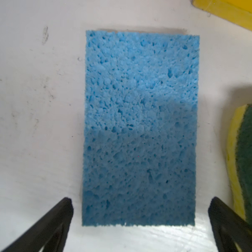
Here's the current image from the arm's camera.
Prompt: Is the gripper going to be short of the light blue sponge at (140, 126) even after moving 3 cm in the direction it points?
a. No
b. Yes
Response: a.

